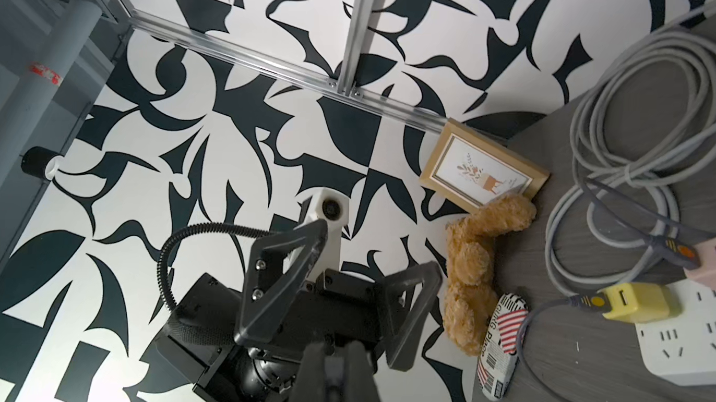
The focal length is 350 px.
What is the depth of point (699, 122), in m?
0.38
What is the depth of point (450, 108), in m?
0.79
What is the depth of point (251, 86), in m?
0.84
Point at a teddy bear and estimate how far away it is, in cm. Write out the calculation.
Position in the image: (507, 214)
Edges: (446, 331), (501, 195)
Size in the image = sqrt((501 - 446)**2 + (331 - 195)**2) = 147 px
Real size ~ 25.1 cm
Depth = focal length * real size / size in the image = 350 * 25.1 / 147 = 59.8 cm
